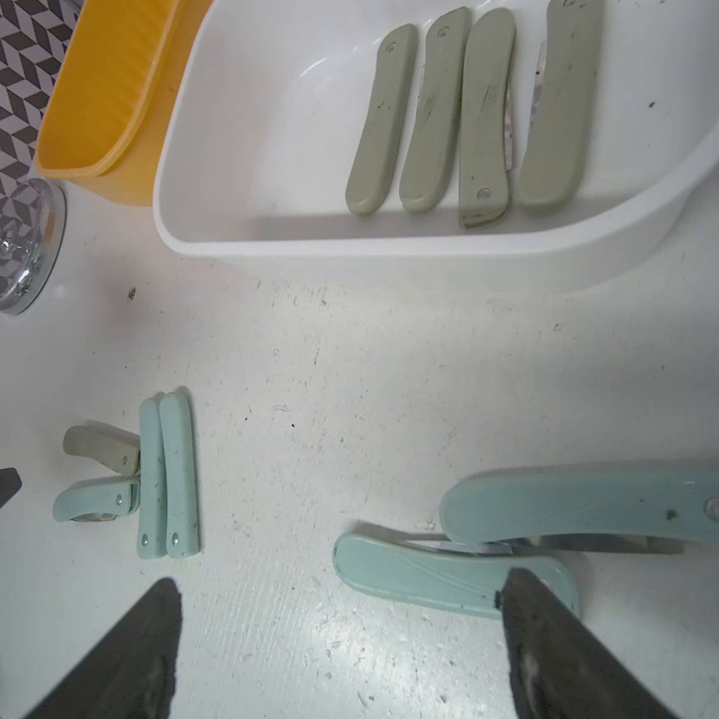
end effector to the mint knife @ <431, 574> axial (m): 0.052
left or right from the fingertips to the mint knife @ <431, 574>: right
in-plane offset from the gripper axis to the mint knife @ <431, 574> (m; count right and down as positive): (0.045, 0.059)
